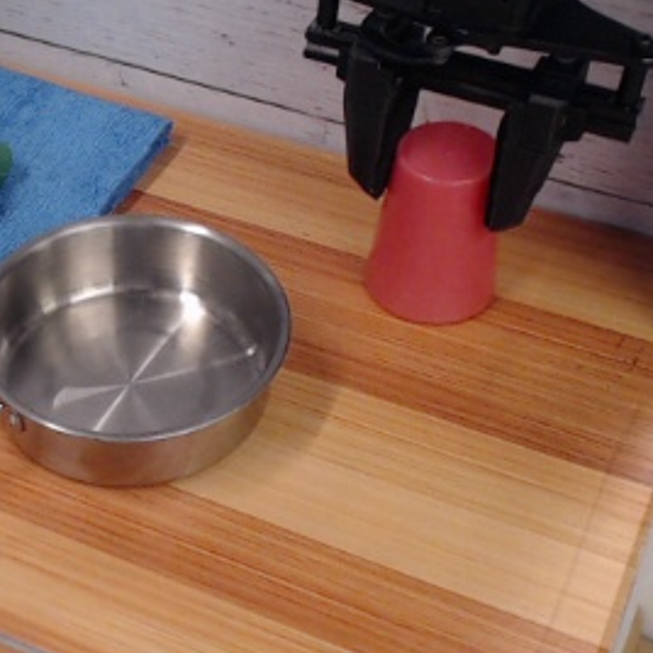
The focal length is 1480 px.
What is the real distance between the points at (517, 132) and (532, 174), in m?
0.01
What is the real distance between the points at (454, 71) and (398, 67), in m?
0.02
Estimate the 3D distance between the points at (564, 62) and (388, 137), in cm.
5.8
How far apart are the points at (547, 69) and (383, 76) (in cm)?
4.8
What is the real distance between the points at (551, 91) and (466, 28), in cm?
3.1
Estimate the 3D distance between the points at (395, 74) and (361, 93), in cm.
1.2
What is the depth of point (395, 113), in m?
0.46
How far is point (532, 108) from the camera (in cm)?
42.2
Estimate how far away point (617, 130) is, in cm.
42.5
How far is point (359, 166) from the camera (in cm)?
46.5
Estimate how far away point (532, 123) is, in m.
0.42
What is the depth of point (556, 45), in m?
0.41
